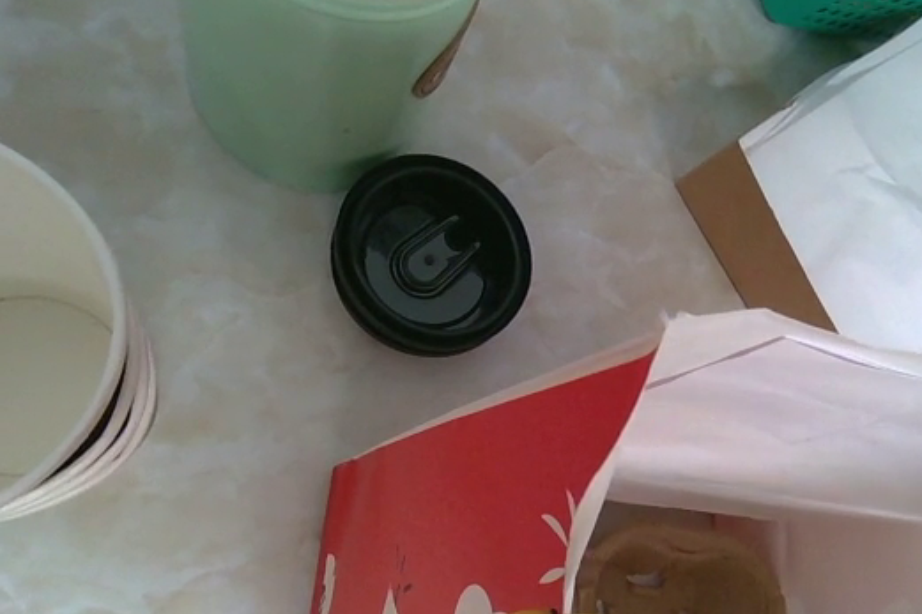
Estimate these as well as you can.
Input: How wide does the hand have to open to take the black lid @ (x=430, y=250), in millimetres? Answer in a sentence.
Output: My estimate is 88mm.
Input: What's the distance to the mint-green cup @ (x=315, y=62) from the camera position, in millimetres? Tell me briefly.
Output: 228mm or so.
Input: What depth does the camera see the black lid @ (x=430, y=250) at, in millimetres? Answer in a sentence.
Output: I'd say 326mm.
